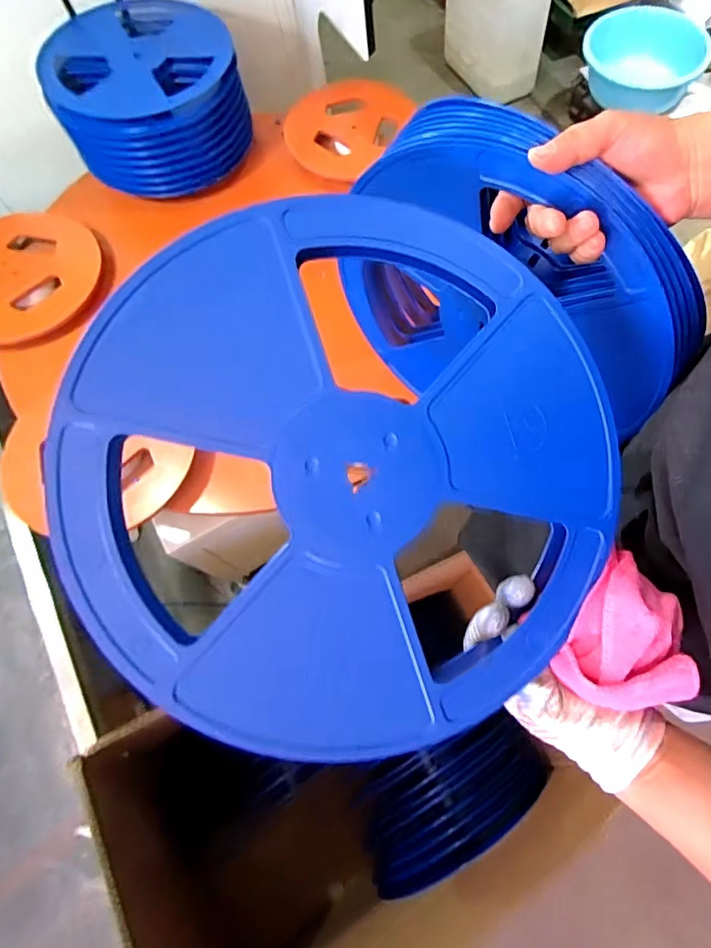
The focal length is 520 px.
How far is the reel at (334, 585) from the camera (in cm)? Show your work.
Endpoints: (44, 480), (621, 480)
Actual size ≈ 34.6 cm
Size in the image = 621 - 44 = 577 px
Depth = focal length · actual size / size in the image = 520 · 34.6 / 577 = 31.2 cm
